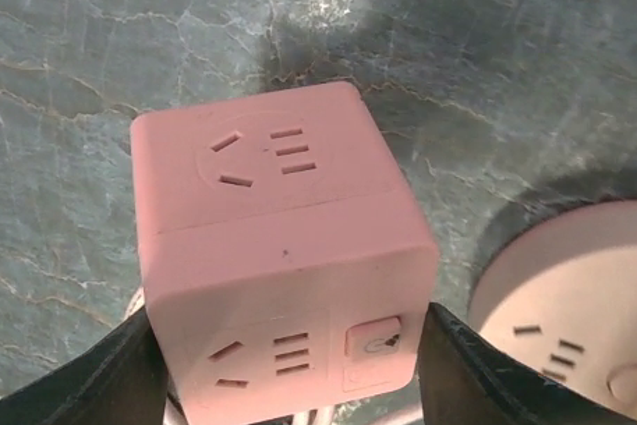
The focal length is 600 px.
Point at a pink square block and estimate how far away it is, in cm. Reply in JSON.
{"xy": [286, 243], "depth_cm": 11.7}
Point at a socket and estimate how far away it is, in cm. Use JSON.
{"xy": [630, 276], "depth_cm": 16.9}
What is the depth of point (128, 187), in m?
0.233
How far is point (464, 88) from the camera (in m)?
0.184
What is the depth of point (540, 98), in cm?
18.0
